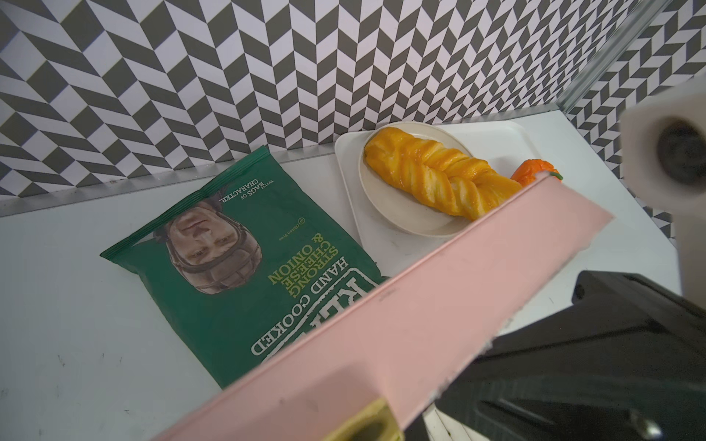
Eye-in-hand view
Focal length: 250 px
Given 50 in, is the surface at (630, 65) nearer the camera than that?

Yes.

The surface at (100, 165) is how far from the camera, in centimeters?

Roughly 28.9 cm.

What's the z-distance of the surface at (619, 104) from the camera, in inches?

Roughly 20.7 in.

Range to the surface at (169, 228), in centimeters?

Roughly 28.7 cm.

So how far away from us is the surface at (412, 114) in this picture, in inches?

Roughly 16.6 in.

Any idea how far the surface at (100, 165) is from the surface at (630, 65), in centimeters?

Roughly 90.1 cm.

